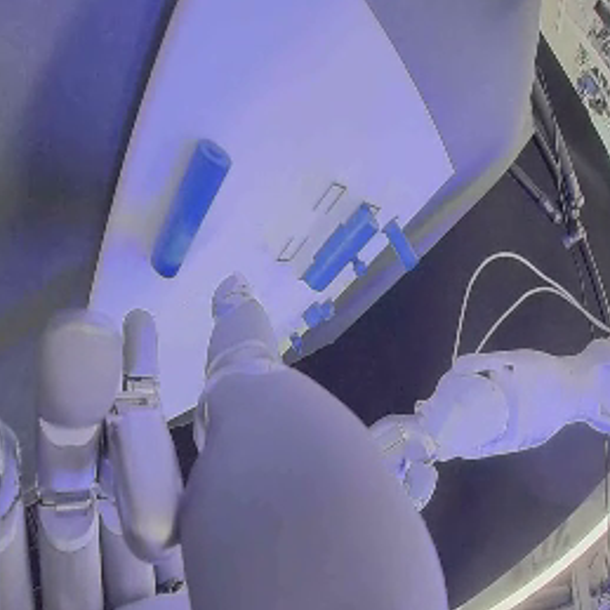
farther one between the spot at (111, 215) and the board seen at (290, 100): The board seen at (290, 100)
the spot at (415, 316) vs the spot at (142, 243) nearer camera: The spot at (142, 243)
depth order the spot at (356, 74) vs the spot at (257, 78) - farther: The spot at (356, 74)
larger camera distance the spot at (300, 236) or the spot at (151, 175): The spot at (300, 236)
